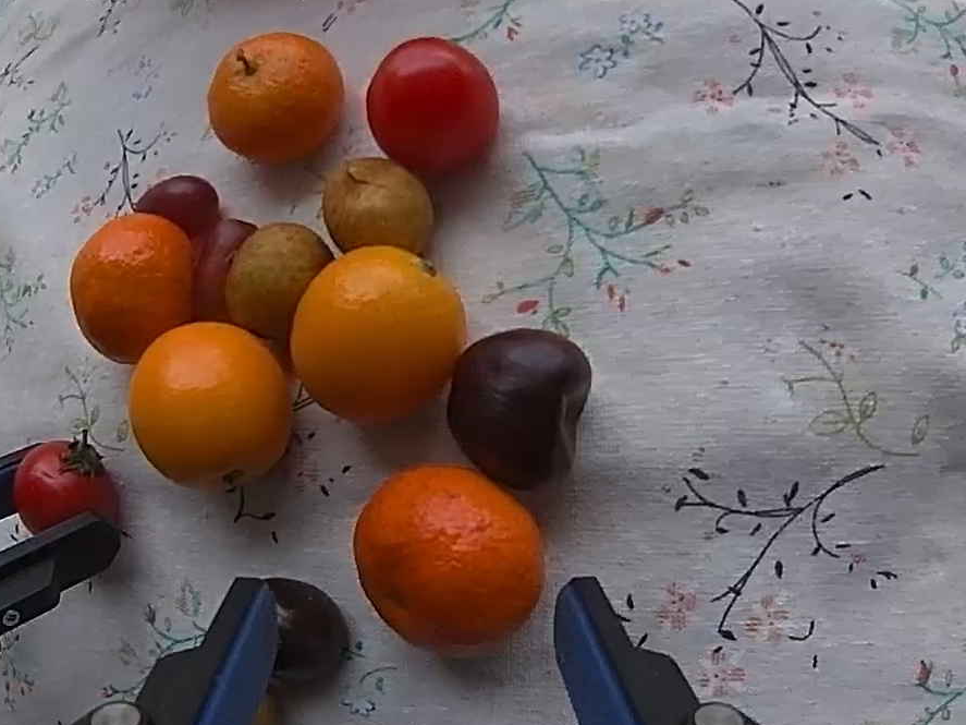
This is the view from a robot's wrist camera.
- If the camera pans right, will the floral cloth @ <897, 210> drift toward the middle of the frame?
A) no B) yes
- B
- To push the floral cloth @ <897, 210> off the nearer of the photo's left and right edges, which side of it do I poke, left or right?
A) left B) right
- A
